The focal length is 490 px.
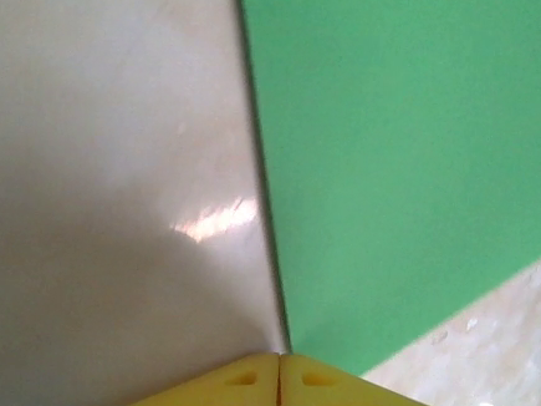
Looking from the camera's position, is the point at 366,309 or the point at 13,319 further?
the point at 366,309

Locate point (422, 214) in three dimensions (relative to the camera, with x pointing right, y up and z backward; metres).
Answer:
(0.035, -0.003, -0.111)

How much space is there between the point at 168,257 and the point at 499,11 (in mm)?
90

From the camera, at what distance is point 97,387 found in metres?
0.072

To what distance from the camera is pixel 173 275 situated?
0.075 m

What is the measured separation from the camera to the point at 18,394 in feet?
0.214

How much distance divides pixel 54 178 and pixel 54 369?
2.7 cm

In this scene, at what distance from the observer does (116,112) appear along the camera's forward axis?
6.3 cm

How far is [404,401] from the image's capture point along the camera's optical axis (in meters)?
0.071

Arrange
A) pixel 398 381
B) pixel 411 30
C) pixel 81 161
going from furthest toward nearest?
pixel 398 381, pixel 411 30, pixel 81 161

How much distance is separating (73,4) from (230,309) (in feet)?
0.172

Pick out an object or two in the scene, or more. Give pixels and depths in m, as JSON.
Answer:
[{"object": "sheet", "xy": [408, 121], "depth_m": 0.099}]

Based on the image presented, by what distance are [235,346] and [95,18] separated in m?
0.058

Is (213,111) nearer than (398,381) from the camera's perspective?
Yes

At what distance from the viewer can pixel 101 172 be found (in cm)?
6.4

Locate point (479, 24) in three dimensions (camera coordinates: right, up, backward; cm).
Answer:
(4.5, 3.9, -10.5)

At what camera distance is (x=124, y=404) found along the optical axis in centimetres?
7.6

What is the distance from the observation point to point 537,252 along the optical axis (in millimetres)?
158
